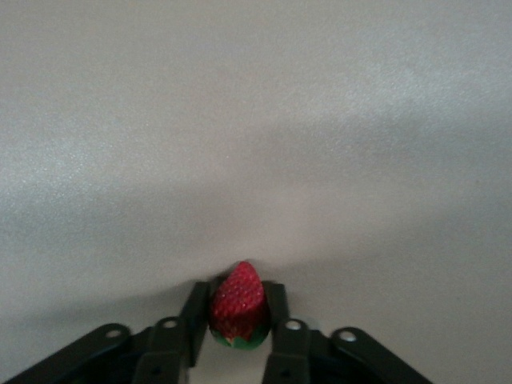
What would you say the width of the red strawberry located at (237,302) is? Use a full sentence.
In reality, the red strawberry located at (237,302) is 2.7 cm wide.
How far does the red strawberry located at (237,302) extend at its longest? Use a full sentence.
The true length of the red strawberry located at (237,302), not its pixel size, is 3.8 cm.
